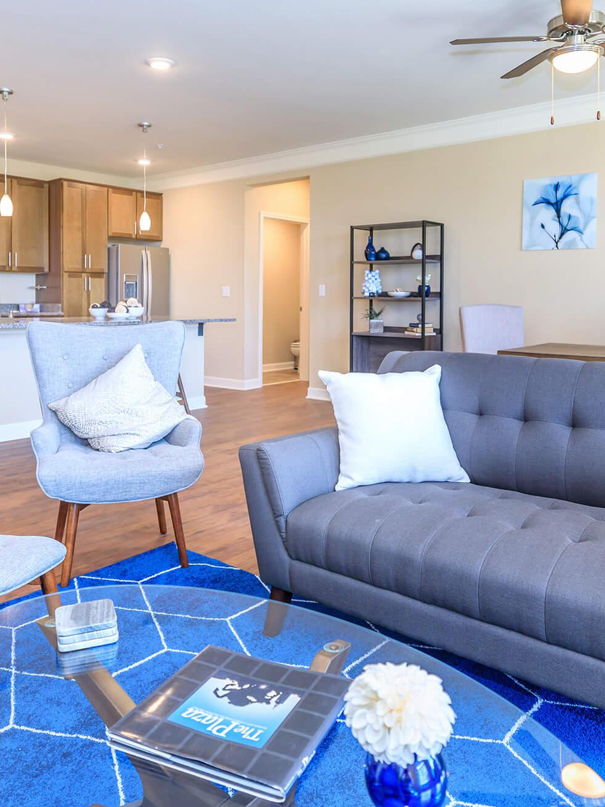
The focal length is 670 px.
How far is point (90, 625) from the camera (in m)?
1.433
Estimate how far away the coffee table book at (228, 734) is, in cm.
108.2
